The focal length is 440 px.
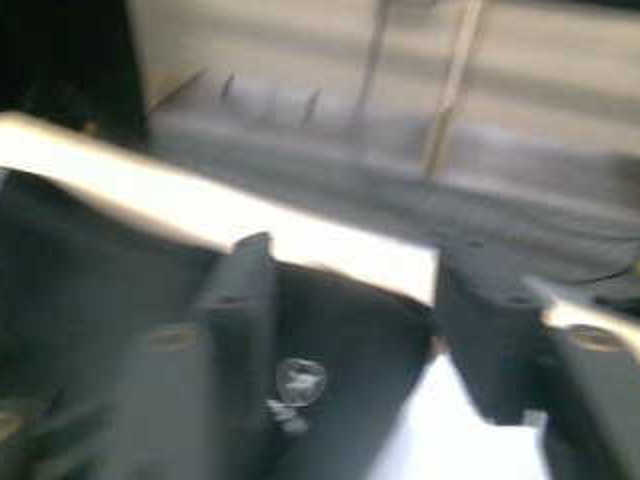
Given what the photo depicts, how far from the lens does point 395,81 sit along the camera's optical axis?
1316 mm

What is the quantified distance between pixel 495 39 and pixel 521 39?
64 mm

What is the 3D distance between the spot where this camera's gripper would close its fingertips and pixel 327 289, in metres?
0.189

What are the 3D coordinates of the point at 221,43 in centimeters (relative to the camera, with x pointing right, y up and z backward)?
(-33.4, 66.4, -145.5)

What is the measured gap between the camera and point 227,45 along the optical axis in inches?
57.08

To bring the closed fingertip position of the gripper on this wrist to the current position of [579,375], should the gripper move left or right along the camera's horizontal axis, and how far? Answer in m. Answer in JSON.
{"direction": "right", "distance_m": 0.029}

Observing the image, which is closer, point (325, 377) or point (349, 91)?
point (325, 377)

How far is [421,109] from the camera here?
135.0 centimetres

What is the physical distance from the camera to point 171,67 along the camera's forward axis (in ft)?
5.286

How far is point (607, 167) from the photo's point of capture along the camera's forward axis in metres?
1.567

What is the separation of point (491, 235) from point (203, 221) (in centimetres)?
112.5

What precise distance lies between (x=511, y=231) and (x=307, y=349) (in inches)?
48.33

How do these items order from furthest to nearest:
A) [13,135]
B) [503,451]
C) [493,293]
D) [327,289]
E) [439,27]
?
[439,27]
[13,135]
[327,289]
[503,451]
[493,293]

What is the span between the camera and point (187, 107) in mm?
1744

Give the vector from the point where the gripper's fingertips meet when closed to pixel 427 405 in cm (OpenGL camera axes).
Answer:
(5.7, -9.4, -15.1)

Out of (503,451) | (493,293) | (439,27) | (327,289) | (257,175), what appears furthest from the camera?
(257,175)

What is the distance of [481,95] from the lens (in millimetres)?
1263

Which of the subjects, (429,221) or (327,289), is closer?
(327,289)

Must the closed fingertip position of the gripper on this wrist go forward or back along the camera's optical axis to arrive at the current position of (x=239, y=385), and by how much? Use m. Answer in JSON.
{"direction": "back", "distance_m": 0.039}

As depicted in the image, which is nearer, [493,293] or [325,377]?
[493,293]

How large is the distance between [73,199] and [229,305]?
0.350 metres

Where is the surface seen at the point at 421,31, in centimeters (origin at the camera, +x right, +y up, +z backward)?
(27.8, 57.6, -119.6)

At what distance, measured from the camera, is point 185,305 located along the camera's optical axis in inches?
11.89

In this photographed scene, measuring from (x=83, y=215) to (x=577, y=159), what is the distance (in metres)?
1.710

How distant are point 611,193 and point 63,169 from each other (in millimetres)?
1622

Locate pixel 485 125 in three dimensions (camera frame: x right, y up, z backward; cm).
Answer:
(49.9, 34.8, -131.8)

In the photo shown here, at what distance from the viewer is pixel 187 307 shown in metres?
0.301
